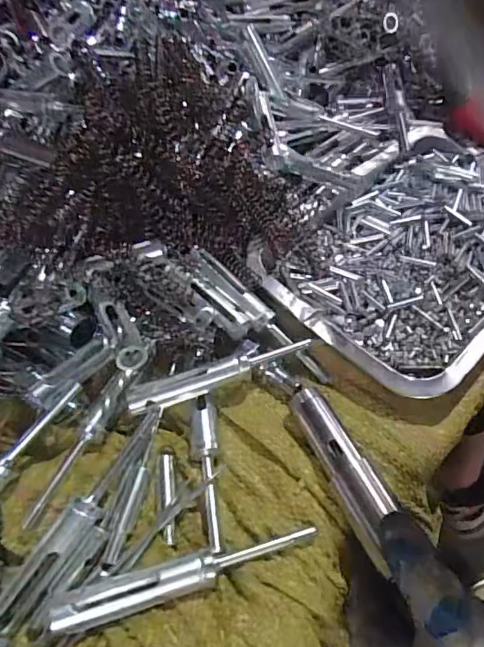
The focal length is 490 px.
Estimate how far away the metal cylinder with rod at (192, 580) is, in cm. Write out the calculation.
Opposite edges: (45, 623), (316, 528)
True size ~ 14.5 cm
Size in the image = sqrt((316 - 45)**2 + (623 - 528)**2) = 287 px
Depth = focal length * true size / size in the image = 490 * 14.5 / 287 = 24.8 cm
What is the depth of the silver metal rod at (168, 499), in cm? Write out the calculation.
Opposite edges: (167, 451), (167, 545)
True size ~ 5.4 cm
Size in the image = 545 - 451 = 94 px
Depth = focal length * true size / size in the image = 490 * 5.4 / 94 = 28.1 cm
